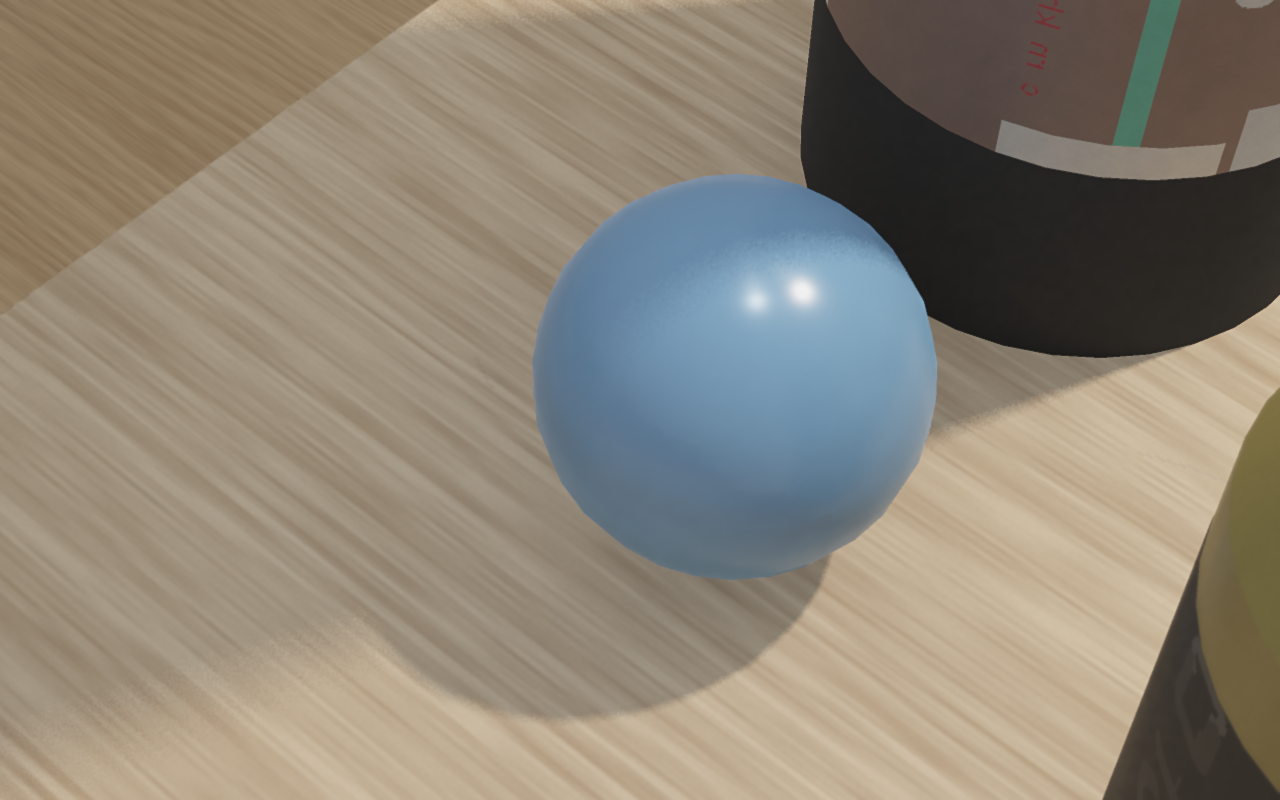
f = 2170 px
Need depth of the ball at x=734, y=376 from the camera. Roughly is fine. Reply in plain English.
The depth is 11 inches.
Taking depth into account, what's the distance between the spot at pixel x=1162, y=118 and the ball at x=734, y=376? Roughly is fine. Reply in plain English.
Looks like 3 inches.
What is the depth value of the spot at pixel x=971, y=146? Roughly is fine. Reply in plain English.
Depth: 12 inches.
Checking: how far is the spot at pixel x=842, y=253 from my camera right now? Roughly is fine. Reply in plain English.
It's 11 inches away.
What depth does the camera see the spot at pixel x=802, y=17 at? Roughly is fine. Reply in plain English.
Looks like 15 inches.
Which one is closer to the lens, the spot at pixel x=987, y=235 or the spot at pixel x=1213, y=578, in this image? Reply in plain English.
The spot at pixel x=1213, y=578 is closer to the camera.
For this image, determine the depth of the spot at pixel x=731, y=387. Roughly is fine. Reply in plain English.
About 11 inches from the camera.
